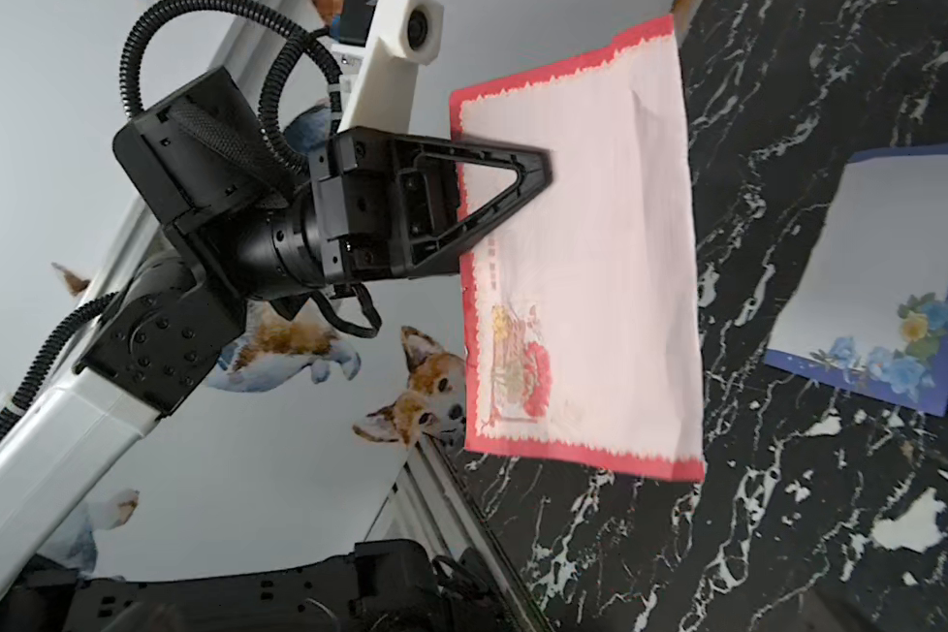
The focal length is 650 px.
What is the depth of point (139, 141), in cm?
33.4
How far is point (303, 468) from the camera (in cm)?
80.7
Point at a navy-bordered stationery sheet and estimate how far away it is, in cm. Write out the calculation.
Pixel: (877, 323)
Endpoints: (852, 391), (947, 144)
Apparent size = sqrt((947 - 852)**2 + (391 - 144)**2) = 265 px
True size ~ 16.7 cm
Depth = focal length * true size / apparent size = 650 * 16.7 / 265 = 41.0 cm
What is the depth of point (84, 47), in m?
0.632
